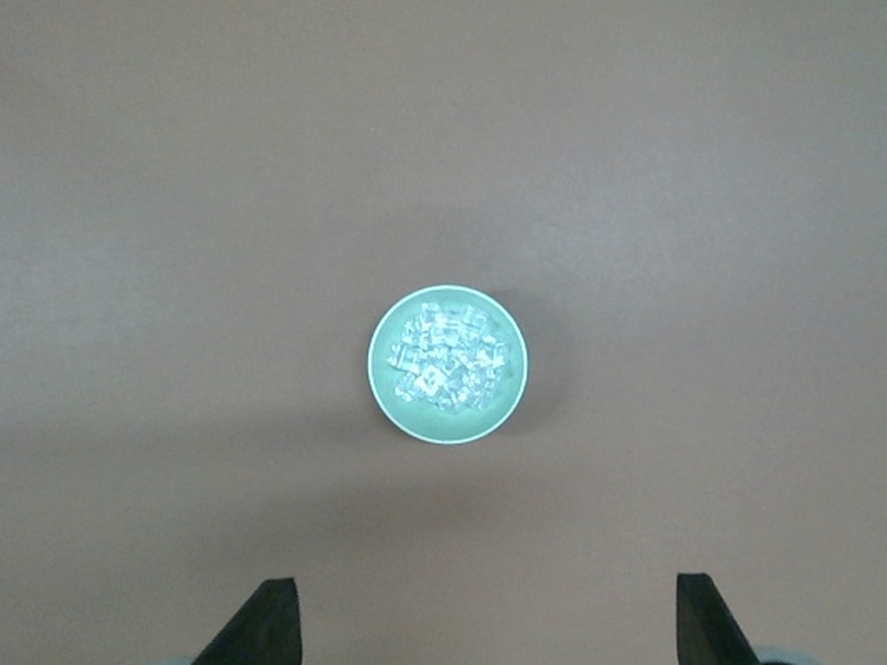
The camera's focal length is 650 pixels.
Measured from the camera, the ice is 22 in away.
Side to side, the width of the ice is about 4 in.
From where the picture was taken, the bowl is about 22 in away.
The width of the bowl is 5 in.
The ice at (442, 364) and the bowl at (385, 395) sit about 2 in from each other.
